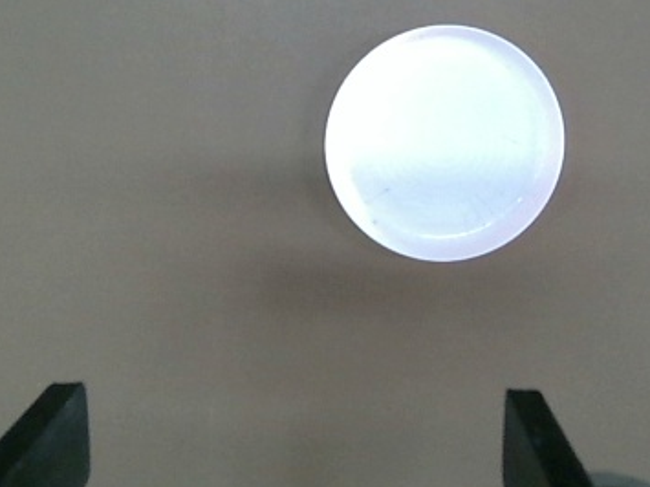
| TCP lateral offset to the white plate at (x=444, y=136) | 8.9 cm to the right |
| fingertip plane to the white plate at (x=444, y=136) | 39.9 cm |
